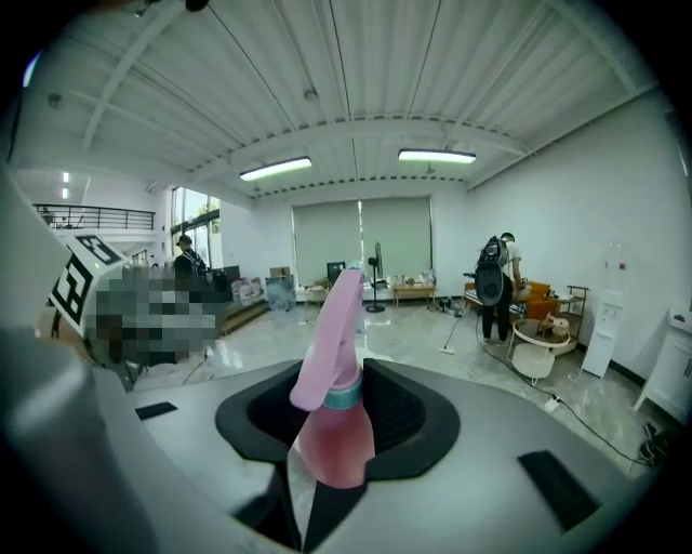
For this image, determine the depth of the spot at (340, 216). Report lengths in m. It's about 3.856 metres away.
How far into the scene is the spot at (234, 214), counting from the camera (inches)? Estimated at 155.4 inches.
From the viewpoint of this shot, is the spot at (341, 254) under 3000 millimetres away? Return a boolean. False
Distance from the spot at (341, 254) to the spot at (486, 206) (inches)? Roughly 139.5 inches.
